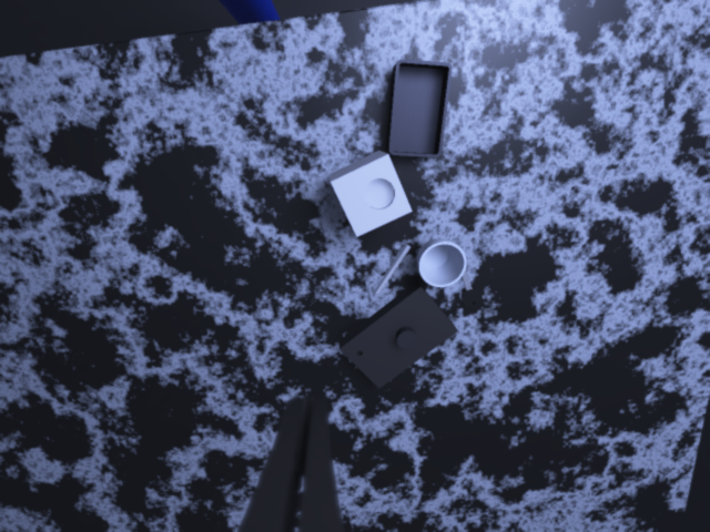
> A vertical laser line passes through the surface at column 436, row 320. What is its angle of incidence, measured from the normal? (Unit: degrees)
0
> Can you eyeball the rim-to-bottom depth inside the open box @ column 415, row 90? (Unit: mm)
21
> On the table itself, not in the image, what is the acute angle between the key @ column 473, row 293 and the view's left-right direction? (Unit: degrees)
70
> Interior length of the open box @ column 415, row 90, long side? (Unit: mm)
86
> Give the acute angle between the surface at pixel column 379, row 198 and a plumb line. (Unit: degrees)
90
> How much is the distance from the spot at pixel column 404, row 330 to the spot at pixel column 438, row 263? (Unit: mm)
94
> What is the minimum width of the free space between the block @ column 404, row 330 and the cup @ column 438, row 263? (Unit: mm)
13
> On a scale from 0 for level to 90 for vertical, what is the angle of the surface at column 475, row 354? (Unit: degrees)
0
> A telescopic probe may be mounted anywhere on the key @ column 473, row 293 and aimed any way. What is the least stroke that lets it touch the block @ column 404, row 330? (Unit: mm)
27
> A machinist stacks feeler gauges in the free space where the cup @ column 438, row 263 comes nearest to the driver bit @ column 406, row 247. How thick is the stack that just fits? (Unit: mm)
11
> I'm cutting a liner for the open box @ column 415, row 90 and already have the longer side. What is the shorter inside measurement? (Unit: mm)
51
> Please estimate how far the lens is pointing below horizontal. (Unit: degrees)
71
